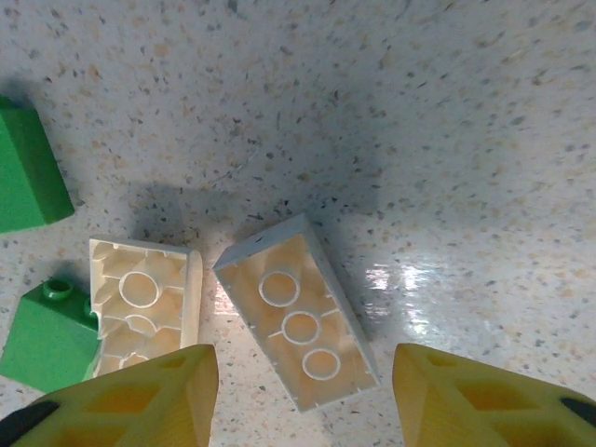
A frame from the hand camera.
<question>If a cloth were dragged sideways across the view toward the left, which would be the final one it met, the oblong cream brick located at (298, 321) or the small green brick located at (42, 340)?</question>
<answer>The small green brick</answer>
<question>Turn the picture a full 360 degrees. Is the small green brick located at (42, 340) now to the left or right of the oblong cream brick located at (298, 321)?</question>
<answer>Left</answer>
